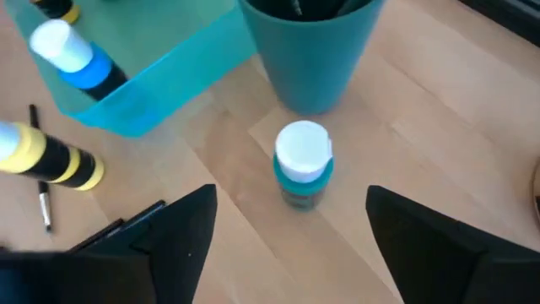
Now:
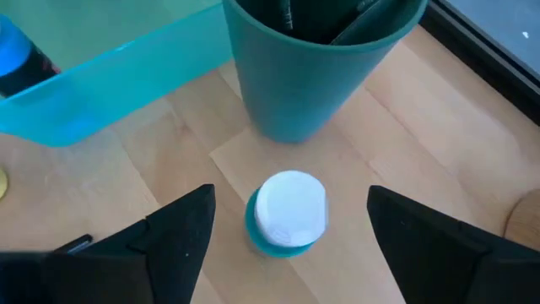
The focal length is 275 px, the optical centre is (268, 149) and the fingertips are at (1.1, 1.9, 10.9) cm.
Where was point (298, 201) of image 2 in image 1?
[306, 144]
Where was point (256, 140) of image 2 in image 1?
[286, 116]
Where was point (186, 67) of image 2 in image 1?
[222, 62]
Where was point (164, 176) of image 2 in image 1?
[214, 154]
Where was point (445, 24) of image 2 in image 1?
out of view
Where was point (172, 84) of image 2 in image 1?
[212, 77]
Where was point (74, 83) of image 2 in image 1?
[139, 85]
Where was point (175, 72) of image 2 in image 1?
[214, 66]
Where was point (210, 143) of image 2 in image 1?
[248, 123]
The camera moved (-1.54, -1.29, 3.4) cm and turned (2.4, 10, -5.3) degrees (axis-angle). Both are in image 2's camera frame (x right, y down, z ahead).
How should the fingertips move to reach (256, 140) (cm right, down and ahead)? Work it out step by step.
In image 1: (286, 116)
Lens distortion: small
Without the rotation = (286, 116) rotated by (-2.4, -10, 5.3) degrees = (240, 127)
Disparity in x = 240 - 256 = -16 px
Pixels from centre = 240 - 268 = -28 px
Depth = (focal length × move right - pixels from centre × move ahead) / disparity = (275 × (-1.54) - (-28) × 3.4) / (-16) = (-423.5 - (-95.2)) / (-16) = -328.3 / (-16) = 20.5 cm
Right of the camera = (x - centre x) × depth / focal length = (256 - 268) × 20.5 / 275 = -0.9 cm
Down from the camera = (y - centre y) × depth / focal length = (140 - 149) × 20.5 / 275 = -0.7 cm
From the fingertips = (right, down, depth) - fingertips = (-0.9, -0.7, 20.5) - (1.1, 1.9, 10.9) = (-2.0, -2.6, 9.6) cm
Would the fingertips close on that exact spot? no
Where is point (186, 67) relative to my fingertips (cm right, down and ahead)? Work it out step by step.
In image 1: (222, 62)
Lens distortion: small
Without the rotation = (222, 62) rotated by (-2.4, -10, 5.3) degrees = (180, 65)
Disparity in x = 180 - 186 = -6 px, too small to triangulate
Estimated depth ≈ 20.4 cm
Right of the camera = (x - centre x) × depth / focal length = (186 - 268) × 20.4 / 275 = -6.1 cm
Down from the camera = (y - centre y) × depth / focal length = (67 - 149) × 20.4 / 275 = -6.1 cm
From the fingertips = (right, down, depth) - fingertips = (-6.1, -6.1, 20.4) - (1.1, 1.9, 10.9) = (-7.2, -8.0, 9.5) cm
Would the fingertips close on that exact spot? no
